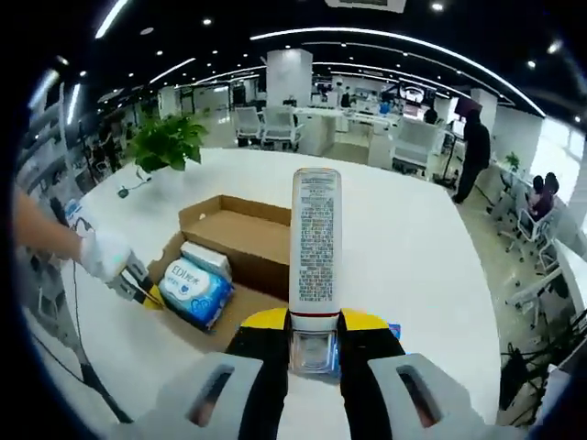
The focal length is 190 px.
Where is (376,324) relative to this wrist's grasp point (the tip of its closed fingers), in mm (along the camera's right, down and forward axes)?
(23, -5, -45)

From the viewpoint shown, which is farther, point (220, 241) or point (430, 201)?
point (430, 201)

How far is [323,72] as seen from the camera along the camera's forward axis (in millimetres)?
4411

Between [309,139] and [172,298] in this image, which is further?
[309,139]

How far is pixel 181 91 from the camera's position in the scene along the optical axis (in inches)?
163.91

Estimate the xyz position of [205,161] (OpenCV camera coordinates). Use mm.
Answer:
(-561, -341, 927)

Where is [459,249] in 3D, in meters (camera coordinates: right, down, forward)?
(0.464, 0.080, 0.459)

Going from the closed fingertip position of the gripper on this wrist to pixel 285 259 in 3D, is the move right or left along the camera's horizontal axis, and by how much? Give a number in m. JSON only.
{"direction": "left", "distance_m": 0.047}

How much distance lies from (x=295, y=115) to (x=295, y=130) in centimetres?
42.8

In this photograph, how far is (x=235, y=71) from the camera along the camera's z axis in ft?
13.903

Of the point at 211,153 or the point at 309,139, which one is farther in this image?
the point at 309,139

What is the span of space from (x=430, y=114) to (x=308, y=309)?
3.543m

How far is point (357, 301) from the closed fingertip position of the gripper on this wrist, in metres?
0.252

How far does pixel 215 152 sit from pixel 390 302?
118.8cm

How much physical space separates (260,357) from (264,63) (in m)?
6.228

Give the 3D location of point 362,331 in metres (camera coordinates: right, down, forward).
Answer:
(0.026, 0.051, 0.079)

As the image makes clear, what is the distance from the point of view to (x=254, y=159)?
0.933 metres

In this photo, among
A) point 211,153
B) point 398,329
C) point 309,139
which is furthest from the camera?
point 309,139

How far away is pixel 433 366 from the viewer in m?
0.046

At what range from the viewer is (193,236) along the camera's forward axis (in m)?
0.342

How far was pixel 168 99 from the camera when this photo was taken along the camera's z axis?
3.896 metres

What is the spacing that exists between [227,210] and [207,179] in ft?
1.252

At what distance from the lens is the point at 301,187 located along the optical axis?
0.102 meters

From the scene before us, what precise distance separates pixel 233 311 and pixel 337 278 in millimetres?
297

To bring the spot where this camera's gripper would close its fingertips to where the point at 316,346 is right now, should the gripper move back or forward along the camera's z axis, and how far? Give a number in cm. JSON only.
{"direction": "back", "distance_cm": 3.3}

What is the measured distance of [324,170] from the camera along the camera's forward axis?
10.4cm

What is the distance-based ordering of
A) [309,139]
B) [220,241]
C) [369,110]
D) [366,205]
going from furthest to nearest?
[369,110] > [309,139] > [366,205] > [220,241]
